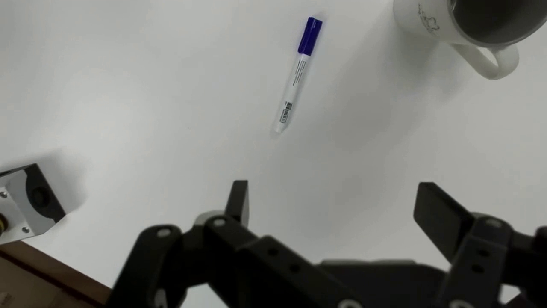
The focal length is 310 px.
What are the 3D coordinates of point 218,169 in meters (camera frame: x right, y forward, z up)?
(-0.075, 0.409, -0.018)

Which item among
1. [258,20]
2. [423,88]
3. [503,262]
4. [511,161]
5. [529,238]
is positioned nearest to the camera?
[503,262]

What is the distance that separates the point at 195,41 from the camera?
0.352 meters

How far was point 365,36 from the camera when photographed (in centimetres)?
35.2

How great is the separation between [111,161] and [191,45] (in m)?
0.181

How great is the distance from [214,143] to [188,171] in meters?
0.054

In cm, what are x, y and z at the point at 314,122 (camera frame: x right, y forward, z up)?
(4.8, 38.7, 4.1)

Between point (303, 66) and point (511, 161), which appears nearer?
point (303, 66)

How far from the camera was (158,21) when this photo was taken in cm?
34.4

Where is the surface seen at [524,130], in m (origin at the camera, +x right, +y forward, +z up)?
(0.314, 0.394, 0.031)

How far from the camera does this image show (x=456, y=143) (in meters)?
0.400

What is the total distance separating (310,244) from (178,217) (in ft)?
0.629

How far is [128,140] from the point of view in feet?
1.288

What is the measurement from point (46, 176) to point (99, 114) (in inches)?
4.64

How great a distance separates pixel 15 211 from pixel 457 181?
547 millimetres

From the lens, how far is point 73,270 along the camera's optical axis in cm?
135.7

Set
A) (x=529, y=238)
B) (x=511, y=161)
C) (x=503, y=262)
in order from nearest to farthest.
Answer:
(x=503, y=262) < (x=529, y=238) < (x=511, y=161)

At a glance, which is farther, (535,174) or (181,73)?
(535,174)

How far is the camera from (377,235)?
448mm

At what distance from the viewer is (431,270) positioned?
0.309 ft

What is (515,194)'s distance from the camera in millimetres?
426
